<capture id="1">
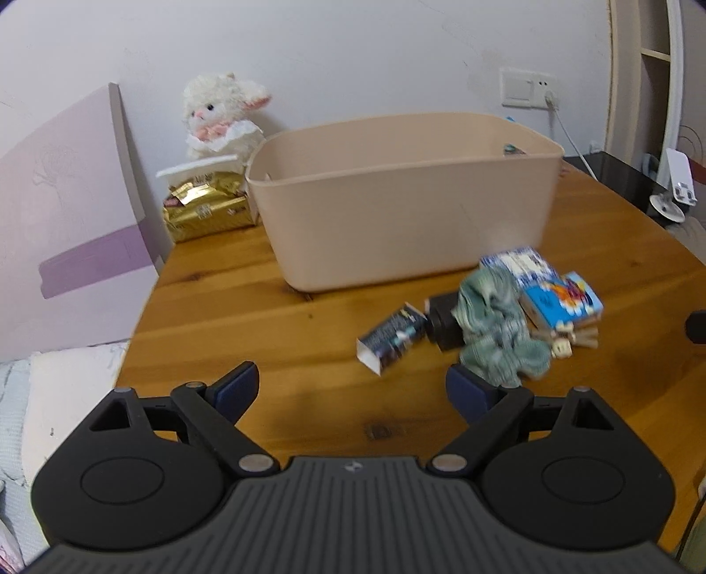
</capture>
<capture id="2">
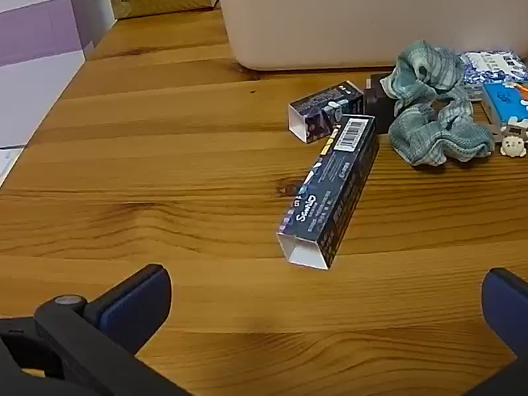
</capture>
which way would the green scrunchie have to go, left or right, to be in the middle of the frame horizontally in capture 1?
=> left
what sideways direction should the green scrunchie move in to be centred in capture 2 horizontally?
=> left
